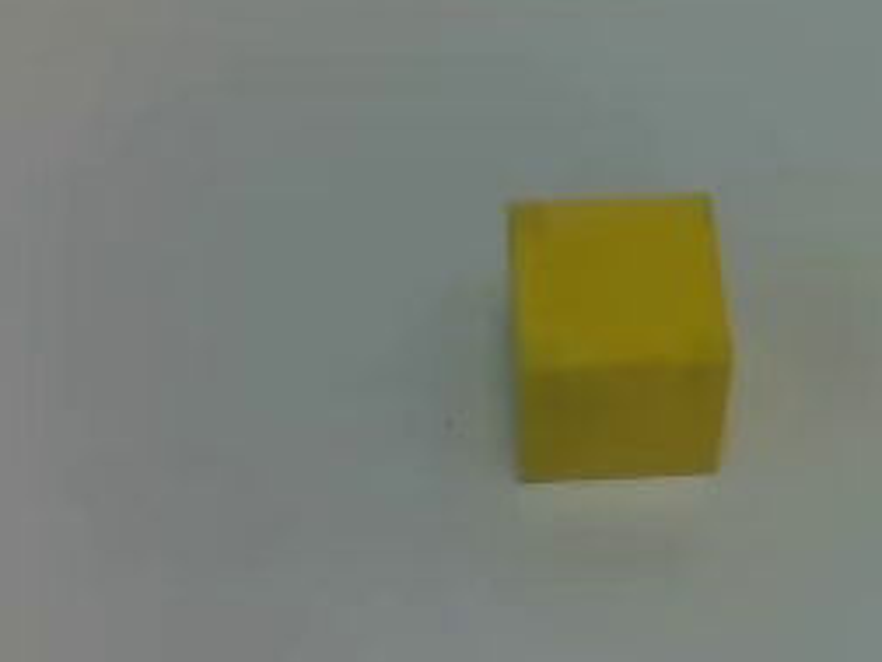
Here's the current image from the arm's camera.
Is the yellow block at <621, 341> narrow enough for the fingers, given they open to 60 millimetres? (yes/no)
yes

Assuming the camera doesn't move, which way should the yellow block at <621, 341> be pushed sideways so it sits in the horizontal centre of the image?
left

